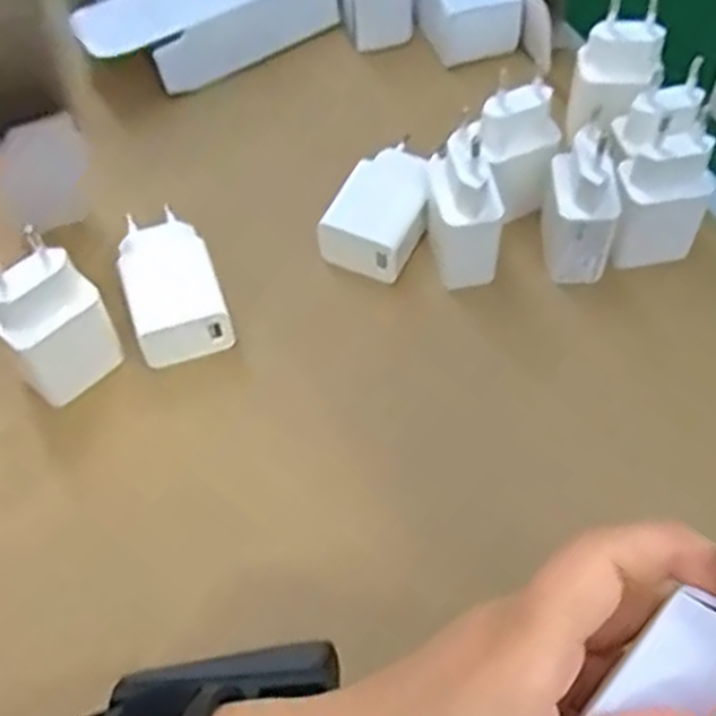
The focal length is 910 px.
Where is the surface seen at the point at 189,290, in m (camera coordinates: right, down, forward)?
(-0.071, -0.028, 0.397)

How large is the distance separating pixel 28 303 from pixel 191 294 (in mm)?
65

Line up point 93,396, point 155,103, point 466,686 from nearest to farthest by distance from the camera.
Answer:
point 466,686 < point 93,396 < point 155,103

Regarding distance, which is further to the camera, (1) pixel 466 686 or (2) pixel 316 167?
(2) pixel 316 167

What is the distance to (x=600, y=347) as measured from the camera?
15.89 inches

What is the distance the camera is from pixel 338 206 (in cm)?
42.2

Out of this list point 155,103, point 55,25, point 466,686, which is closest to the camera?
point 466,686

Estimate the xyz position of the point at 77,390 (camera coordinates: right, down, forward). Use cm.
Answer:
(-12.0, 1.5, 40.1)

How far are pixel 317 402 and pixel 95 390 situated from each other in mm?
95

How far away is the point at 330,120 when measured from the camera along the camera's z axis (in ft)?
1.72

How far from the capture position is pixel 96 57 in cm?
46.8

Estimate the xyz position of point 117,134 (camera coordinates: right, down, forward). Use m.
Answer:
(-0.122, -0.114, 0.488)

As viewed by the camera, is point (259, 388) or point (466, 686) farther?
point (259, 388)

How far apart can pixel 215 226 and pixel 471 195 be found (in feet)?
0.58

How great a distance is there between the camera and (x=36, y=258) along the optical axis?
36.2cm

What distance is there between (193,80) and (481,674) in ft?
1.26

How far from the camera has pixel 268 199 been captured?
519 mm

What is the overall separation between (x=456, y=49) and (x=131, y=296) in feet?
0.75

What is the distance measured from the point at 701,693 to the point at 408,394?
8.77 inches

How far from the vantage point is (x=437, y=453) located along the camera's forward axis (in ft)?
1.28

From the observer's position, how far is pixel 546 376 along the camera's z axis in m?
0.40

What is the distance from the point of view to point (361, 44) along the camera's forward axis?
514mm

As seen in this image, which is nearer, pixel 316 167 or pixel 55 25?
pixel 55 25
